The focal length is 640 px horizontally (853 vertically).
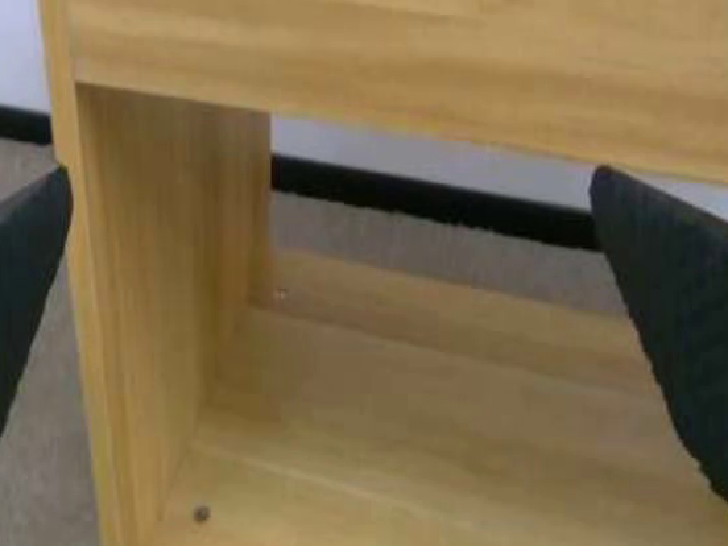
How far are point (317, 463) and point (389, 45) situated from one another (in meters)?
0.397

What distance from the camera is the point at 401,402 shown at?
27.12 inches

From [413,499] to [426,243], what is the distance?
0.460 m

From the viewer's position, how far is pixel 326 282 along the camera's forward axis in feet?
2.569

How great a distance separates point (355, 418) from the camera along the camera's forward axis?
0.669 metres

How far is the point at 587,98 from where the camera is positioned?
29.7cm

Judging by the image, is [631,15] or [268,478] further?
[268,478]

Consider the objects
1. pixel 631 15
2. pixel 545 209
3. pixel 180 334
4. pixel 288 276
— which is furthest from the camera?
pixel 545 209

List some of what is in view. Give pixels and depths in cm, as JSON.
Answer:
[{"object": "low open wooden cabinet", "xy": [492, 24], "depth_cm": 28.9}]

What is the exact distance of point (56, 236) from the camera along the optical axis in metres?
0.116

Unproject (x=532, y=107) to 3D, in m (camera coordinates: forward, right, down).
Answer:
(0.302, 0.076, -0.058)

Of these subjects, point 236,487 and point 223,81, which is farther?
point 236,487

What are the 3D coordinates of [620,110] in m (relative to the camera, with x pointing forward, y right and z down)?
(0.297, 0.113, -0.055)

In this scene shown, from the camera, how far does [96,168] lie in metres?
0.374

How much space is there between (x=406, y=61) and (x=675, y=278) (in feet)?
0.686

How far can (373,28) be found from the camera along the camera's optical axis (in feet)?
0.976

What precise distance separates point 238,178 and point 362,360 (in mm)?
204

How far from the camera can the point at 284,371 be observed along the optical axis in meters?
0.700
